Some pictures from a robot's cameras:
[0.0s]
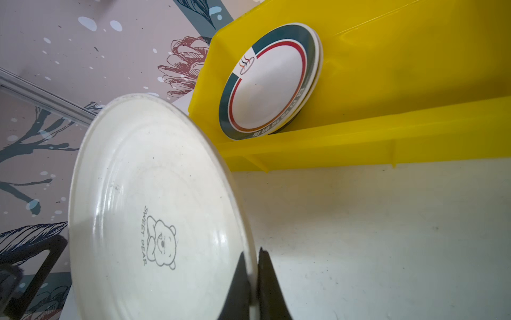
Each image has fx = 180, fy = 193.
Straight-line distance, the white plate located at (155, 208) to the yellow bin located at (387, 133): 17.9 cm.
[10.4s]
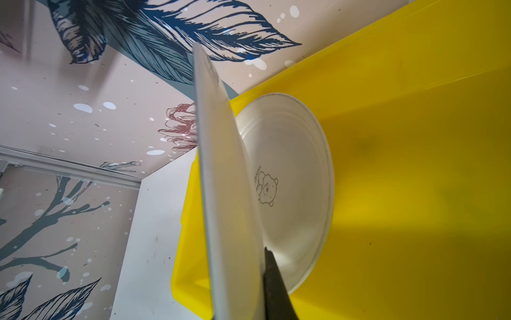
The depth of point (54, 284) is 53.1 cm.
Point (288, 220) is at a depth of 17.0 cm.
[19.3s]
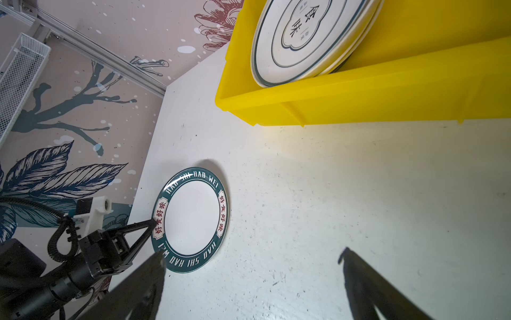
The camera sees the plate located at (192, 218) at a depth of 38.1 cm.
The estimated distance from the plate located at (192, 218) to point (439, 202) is 37.9 cm.
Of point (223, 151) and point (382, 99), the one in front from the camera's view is point (382, 99).
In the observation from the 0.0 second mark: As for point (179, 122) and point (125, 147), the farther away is point (125, 147).
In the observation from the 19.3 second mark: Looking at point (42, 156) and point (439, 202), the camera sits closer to point (439, 202).
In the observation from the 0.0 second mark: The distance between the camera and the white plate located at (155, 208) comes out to 14.0 cm.
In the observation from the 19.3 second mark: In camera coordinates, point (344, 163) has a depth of 22.0 cm.
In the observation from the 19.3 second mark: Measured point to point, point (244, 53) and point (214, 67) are 26.0 cm apart.
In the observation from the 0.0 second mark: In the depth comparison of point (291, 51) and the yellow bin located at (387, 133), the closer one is the yellow bin located at (387, 133).
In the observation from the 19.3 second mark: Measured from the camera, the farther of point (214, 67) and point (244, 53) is point (214, 67).
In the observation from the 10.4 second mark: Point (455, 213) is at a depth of 15.0 cm.
